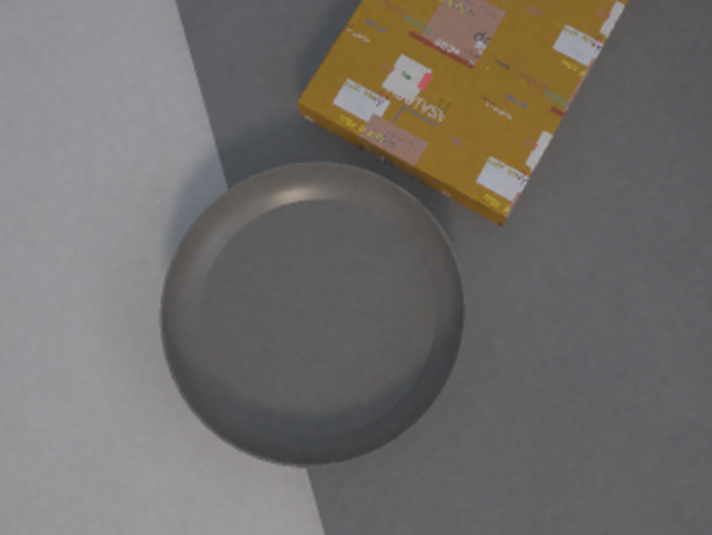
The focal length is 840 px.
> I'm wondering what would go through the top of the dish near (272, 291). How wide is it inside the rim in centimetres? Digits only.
11.1
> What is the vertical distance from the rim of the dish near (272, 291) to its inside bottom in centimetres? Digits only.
1.5
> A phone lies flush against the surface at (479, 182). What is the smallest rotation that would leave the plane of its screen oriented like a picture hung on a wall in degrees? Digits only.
90
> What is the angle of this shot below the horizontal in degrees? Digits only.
80
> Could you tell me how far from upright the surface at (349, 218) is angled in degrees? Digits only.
90
